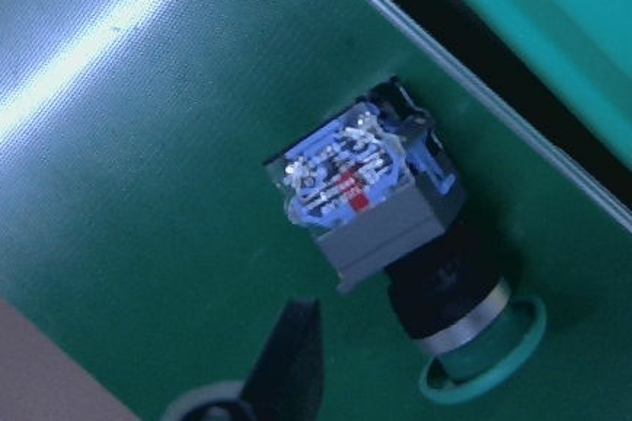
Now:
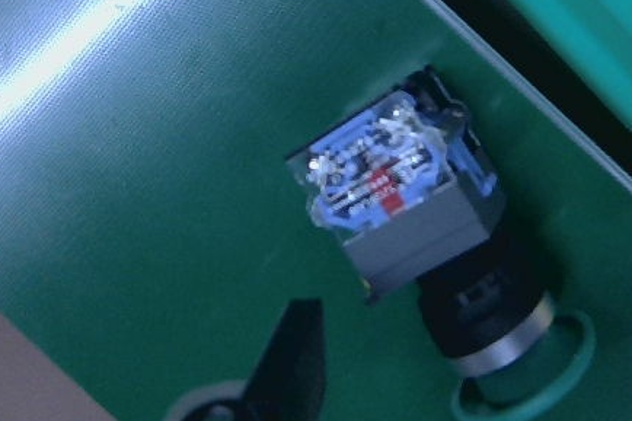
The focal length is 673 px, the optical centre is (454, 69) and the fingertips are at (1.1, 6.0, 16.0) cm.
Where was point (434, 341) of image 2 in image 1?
[402, 324]
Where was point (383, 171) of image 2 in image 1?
[350, 174]
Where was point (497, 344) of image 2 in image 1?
[456, 325]
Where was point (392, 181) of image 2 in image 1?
[358, 182]
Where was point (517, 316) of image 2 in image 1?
[473, 300]
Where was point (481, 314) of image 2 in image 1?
[441, 299]
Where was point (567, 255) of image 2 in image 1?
[523, 246]
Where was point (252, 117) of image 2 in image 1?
[237, 127]
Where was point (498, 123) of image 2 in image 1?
[460, 127]
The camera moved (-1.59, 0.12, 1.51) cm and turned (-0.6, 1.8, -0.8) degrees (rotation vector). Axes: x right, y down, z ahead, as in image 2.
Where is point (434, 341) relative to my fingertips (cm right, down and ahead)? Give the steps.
Same point in image 1: (402, 324)
Lens distortion: small
Corrected for the turn = (402, 324) rotated by (0.6, -1.8, 0.8) degrees = (377, 316)
Shift in x = 377 - 434 = -57 px
Pixels from centre = 377 - 454 = -77 px
Depth = (focal length · move right - pixels from centre · move ahead) / shift = (673 · (-1.59) - (-77) · 1.51) / (-57) = (-1070.07 - (-116.27)) / (-57) = -953.8 / (-57) = 16.7 cm
Right of the camera = (x - centre x) · depth / focal length = (434 - 454) · 16.7 / 673 = -0.5 cm
Down from the camera = (y - centre y) · depth / focal length = (341 - 69) · 16.7 / 673 = 6.7 cm
From the fingertips = (right, down, depth) - fingertips = (-0.5, 6.7, 16.7) - (1.1, 6.0, 16.0) = (-1.6, 0.7, 0.7) cm
Between the fingers? maybe
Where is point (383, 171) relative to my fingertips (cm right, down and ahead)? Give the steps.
Same point in image 1: (350, 174)
Lens distortion: small
Corrected for the turn = (350, 174) rotated by (0.6, -1.8, 0.8) degrees = (327, 166)
Shift in x = 327 - 383 = -56 px
Pixels from centre = 327 - 454 = -127 px
Depth = (focal length · move right - pixels from centre · move ahead) / shift = (673 · (-1.59) - (-127) · 1.51) / (-56) = (-1070.07 - (-191.77)) / (-56) = -878.3 / (-56) = 15.7 cm
Right of the camera = (x - centre x) · depth / focal length = (383 - 454) · 15.7 / 673 = -1.7 cm
Down from the camera = (y - centre y) · depth / focal length = (171 - 69) · 15.7 / 673 = 2.4 cm
From the fingertips = (right, down, depth) - fingertips = (-1.7, 2.4, 15.7) - (1.1, 6.0, 16.0) = (-2.8, -3.6, -0.3) cm
Between the fingers? no
